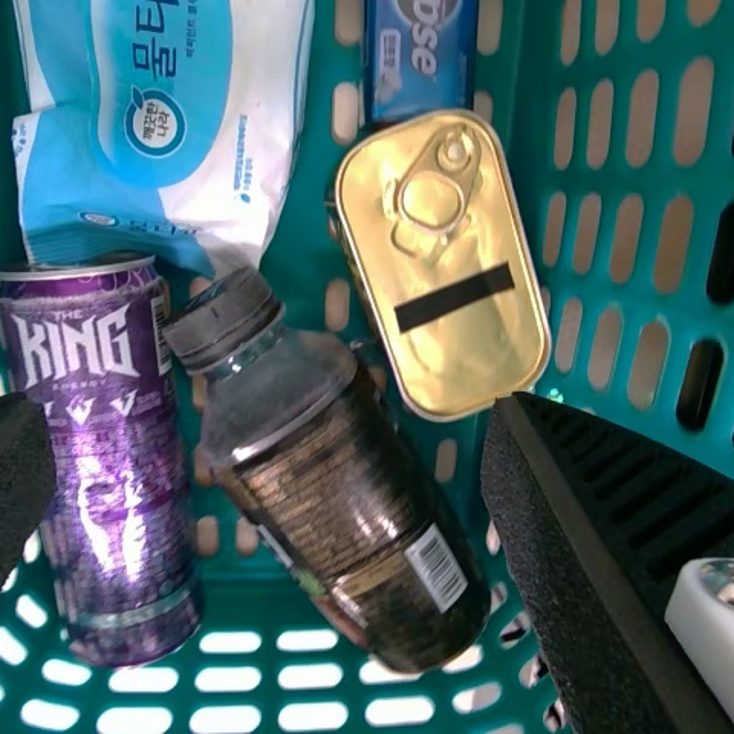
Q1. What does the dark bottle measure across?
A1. 5.7 centimeters

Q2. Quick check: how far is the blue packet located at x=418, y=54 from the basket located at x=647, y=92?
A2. Approximately 7.4 centimeters.

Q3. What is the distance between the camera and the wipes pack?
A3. Maybe 18.3 centimeters.

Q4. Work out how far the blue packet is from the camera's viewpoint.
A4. 20.3 centimeters or so.

